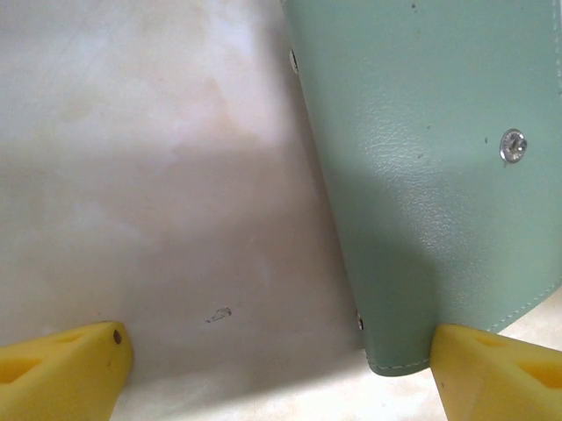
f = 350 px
> What's the camera depth reading for the spot at x=450, y=358?
A) 0.179 m
B) 0.085 m
B
> How far off is the spot at x=213, y=157 from whoever took this picture?
A) 0.092 m
B) 0.044 m
A
> How far from the spot at x=450, y=358 is the spot at x=213, y=157?
A) 0.079 m
B) 0.049 m
C) 0.031 m
A
> In this image, is the spot at x=135, y=251 over 0.2 m away from the camera?
A) No
B) Yes
A
> Guess how far the spot at x=115, y=296 is from the lens.
A) 0.129 m
B) 0.091 m
C) 0.181 m
D) 0.256 m
B
> Camera-to-spot at x=214, y=133 range?
A) 0.091 m
B) 0.186 m
A
> What distance separates the spot at x=493, y=111 from the camera?
A) 0.042 m
B) 0.185 m
C) 0.386 m
D) 0.088 m
D
